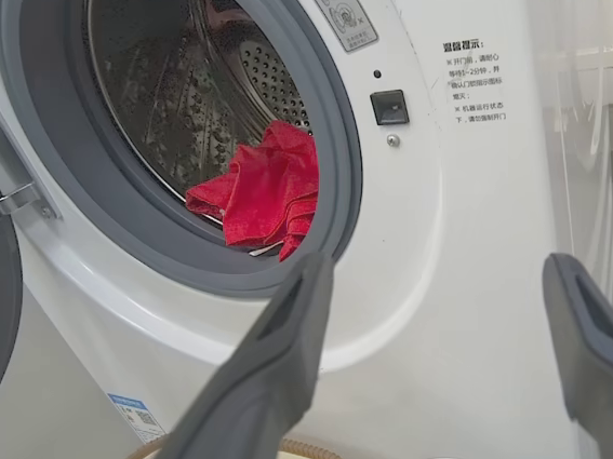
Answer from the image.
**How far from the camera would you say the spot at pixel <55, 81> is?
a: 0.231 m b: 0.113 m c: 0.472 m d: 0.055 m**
c: 0.472 m

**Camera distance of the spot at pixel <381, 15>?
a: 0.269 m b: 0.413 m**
a: 0.269 m

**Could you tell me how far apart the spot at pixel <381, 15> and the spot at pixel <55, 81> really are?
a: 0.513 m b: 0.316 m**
b: 0.316 m

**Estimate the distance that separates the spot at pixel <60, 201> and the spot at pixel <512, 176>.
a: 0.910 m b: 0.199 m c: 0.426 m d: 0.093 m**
c: 0.426 m

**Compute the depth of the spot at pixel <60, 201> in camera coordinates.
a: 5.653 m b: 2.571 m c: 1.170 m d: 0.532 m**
d: 0.532 m

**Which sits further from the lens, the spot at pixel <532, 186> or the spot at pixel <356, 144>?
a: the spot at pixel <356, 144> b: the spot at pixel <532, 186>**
a: the spot at pixel <356, 144>

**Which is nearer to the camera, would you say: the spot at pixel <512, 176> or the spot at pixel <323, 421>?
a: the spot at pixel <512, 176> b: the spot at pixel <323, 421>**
a: the spot at pixel <512, 176>

